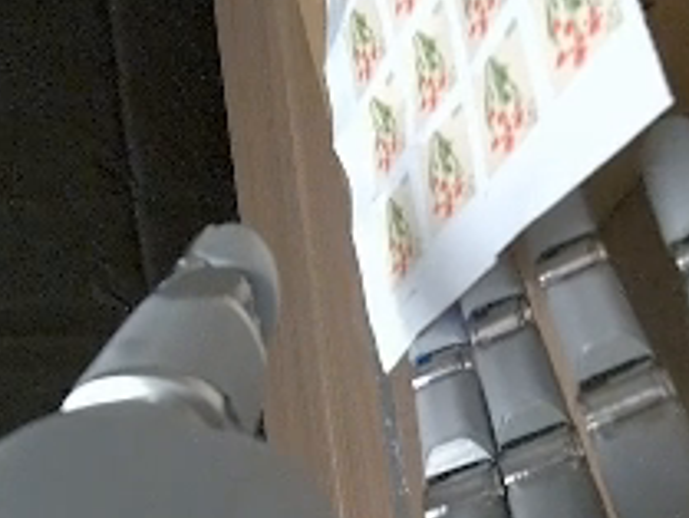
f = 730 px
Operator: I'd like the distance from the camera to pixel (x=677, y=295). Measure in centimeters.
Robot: Somewhere near 17.8 cm.
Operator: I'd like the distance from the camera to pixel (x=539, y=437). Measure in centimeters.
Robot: Somewhere near 11.1 cm.
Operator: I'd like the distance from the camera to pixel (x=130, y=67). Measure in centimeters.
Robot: Somewhere near 69.5 cm.
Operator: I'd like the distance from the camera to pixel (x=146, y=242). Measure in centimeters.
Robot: Somewhere near 64.8 cm.
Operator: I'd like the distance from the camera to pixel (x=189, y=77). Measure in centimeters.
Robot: Somewhere near 70.9 cm.
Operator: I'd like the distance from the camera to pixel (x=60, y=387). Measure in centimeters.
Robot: Somewhere near 59.2 cm.
